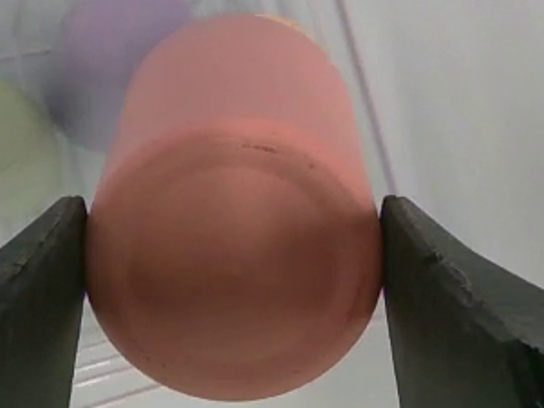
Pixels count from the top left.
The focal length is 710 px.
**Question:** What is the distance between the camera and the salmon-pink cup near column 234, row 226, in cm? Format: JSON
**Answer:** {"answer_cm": 13.6}

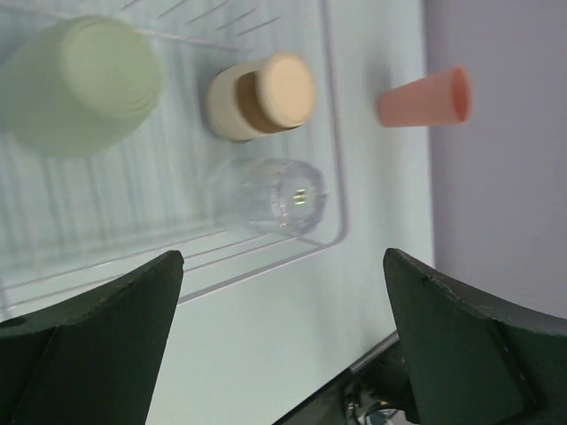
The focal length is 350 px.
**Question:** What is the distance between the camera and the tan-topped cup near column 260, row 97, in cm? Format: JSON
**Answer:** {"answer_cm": 28.9}

